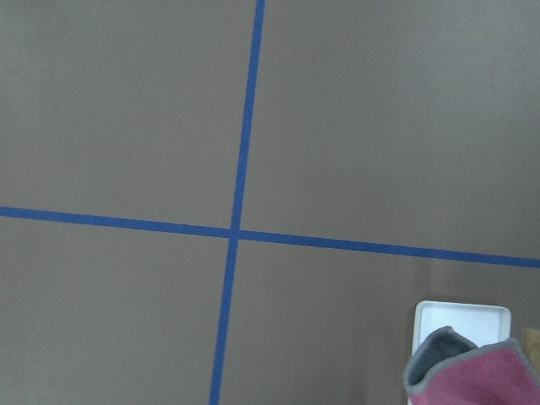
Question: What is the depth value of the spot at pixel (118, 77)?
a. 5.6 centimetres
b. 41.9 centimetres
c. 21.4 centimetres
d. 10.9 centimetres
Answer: b. 41.9 centimetres

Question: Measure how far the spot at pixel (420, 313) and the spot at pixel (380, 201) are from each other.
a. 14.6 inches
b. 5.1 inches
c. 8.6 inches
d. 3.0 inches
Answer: b. 5.1 inches

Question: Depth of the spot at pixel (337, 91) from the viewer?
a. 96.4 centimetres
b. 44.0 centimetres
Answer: b. 44.0 centimetres

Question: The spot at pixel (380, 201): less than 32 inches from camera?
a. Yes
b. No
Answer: a. Yes

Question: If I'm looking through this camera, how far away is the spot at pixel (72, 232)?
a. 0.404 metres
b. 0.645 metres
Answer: a. 0.404 metres

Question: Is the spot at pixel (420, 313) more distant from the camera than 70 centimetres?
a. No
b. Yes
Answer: a. No

